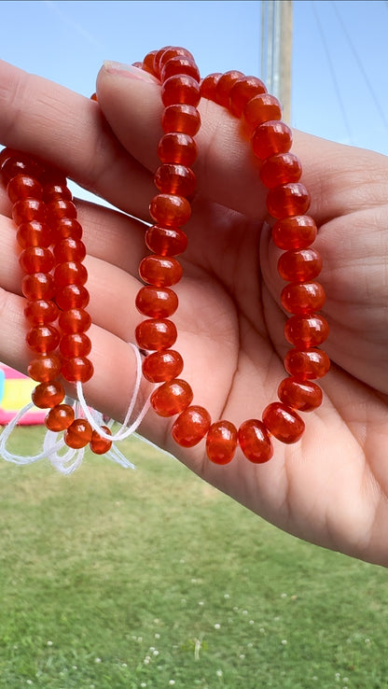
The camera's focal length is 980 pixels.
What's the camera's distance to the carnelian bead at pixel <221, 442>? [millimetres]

222 mm.

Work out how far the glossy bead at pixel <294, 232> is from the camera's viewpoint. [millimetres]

221 mm.

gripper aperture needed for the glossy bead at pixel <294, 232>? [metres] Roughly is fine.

0.01 m.

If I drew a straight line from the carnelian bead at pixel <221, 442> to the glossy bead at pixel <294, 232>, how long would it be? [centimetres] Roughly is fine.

5 cm.

